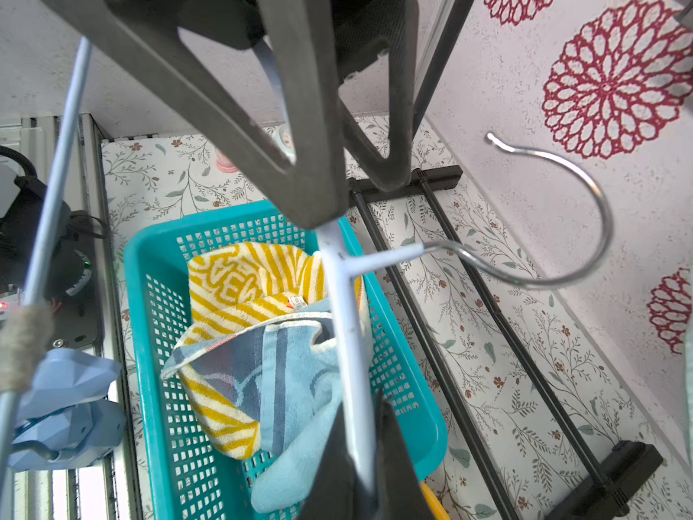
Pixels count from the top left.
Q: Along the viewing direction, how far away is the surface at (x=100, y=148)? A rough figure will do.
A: About 55 centimeters.
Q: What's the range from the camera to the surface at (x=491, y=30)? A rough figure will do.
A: About 58 centimeters.
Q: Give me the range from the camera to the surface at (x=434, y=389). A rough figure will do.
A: About 44 centimeters.
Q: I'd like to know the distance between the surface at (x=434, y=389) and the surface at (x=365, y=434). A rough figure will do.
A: About 41 centimeters.
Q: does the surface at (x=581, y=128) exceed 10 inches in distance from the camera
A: Yes.
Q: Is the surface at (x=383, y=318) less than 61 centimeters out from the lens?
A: Yes.
